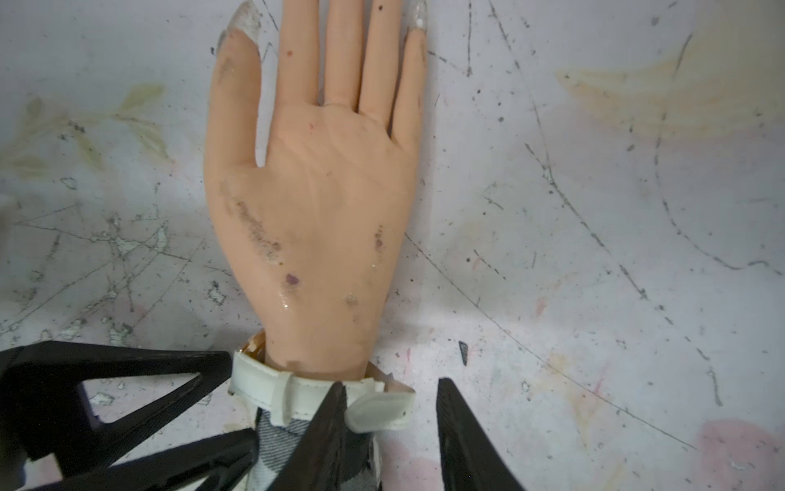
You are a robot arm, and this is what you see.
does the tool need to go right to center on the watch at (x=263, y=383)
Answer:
no
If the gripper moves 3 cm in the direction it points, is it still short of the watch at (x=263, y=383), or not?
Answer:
no
